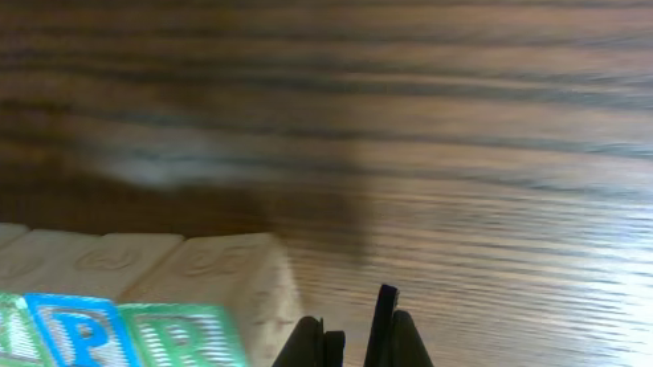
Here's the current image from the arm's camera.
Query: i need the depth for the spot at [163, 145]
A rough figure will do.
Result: 11 cm.
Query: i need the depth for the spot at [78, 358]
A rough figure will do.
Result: 11 cm.
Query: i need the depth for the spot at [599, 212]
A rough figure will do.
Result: 9 cm.
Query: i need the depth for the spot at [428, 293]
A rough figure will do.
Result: 11 cm.
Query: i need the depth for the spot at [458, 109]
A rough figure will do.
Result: 9 cm.
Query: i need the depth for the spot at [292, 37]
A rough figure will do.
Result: 9 cm.
